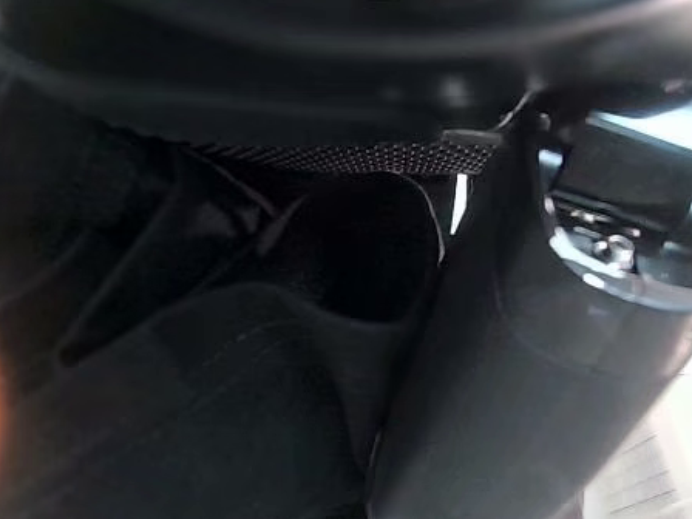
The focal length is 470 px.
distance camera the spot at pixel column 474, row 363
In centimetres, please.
I'd estimate 6.3cm.
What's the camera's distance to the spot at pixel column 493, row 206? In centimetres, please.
It's about 6.1cm away.
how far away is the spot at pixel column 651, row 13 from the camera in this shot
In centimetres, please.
I'd say 4.1cm.
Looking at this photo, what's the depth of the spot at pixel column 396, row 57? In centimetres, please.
Maybe 5.0cm.
